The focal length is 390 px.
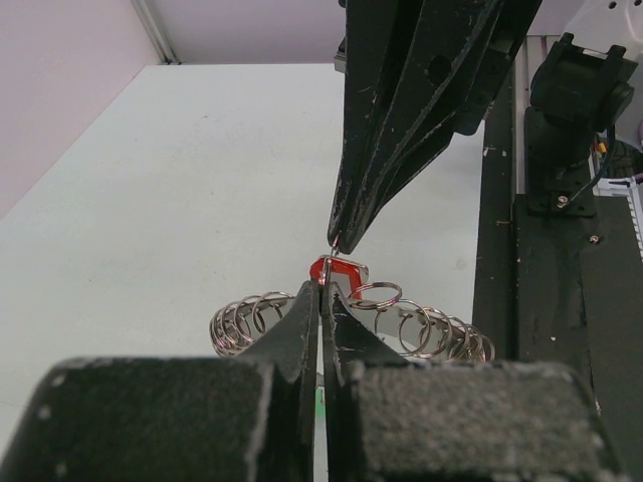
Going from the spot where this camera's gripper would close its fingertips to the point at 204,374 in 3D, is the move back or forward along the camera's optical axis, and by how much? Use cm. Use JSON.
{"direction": "back", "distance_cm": 11.5}

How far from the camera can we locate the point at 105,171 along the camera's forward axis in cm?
65.0

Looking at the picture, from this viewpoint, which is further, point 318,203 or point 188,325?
point 318,203

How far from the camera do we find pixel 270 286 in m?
0.451

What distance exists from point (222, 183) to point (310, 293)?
0.488 m

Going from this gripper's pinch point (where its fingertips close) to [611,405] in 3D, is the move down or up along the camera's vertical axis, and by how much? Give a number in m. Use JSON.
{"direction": "down", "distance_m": 0.116}

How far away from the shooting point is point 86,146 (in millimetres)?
705

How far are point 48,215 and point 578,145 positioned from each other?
0.742 m

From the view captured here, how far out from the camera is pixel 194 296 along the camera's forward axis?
1.526ft

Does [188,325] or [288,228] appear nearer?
[188,325]

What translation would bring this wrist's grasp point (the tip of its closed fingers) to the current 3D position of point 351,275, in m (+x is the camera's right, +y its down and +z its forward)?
(0.014, -0.003, 0.037)

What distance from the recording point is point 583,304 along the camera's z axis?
0.377m

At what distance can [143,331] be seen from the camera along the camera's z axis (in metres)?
0.452

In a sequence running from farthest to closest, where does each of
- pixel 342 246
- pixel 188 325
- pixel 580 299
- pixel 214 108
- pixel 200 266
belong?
pixel 214 108
pixel 200 266
pixel 188 325
pixel 580 299
pixel 342 246

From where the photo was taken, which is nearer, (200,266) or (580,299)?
(580,299)

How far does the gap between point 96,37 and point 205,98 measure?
0.792 ft

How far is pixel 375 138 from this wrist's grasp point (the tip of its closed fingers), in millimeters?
64

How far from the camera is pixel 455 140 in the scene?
0.561 m

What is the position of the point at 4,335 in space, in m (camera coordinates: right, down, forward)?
(-0.394, 0.113, 0.478)

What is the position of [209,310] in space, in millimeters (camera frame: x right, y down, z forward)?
(-132, 76, 449)

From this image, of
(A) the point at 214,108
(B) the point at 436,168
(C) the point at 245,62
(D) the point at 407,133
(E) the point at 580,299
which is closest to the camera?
(D) the point at 407,133

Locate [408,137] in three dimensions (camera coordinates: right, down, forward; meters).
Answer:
(0.032, -0.041, 0.149)

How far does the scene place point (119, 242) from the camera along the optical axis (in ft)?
1.791

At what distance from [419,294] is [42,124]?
2.239ft

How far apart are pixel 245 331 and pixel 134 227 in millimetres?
423

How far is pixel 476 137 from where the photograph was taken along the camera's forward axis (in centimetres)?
55.8

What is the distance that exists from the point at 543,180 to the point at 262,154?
390mm
